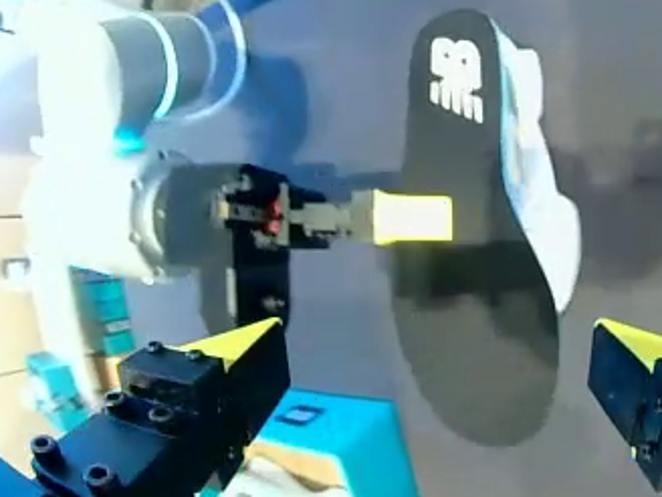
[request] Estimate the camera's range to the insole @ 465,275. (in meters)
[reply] 0.218 m.
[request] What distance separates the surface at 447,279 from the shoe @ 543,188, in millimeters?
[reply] About 170 mm apart.
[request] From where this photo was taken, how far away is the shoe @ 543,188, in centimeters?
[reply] 32.8 cm from the camera.
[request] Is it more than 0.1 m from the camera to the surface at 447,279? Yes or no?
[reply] yes
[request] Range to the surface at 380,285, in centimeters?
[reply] About 52.3 cm from the camera.
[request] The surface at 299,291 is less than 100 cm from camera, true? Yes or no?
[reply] yes
